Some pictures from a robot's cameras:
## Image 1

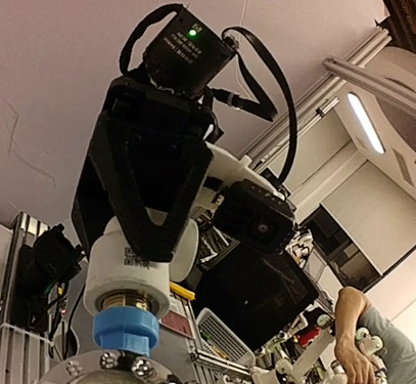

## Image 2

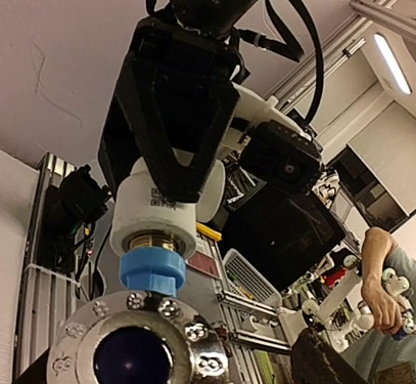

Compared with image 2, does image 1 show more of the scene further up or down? up
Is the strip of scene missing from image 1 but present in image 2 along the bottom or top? bottom
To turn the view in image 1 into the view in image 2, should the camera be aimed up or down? down
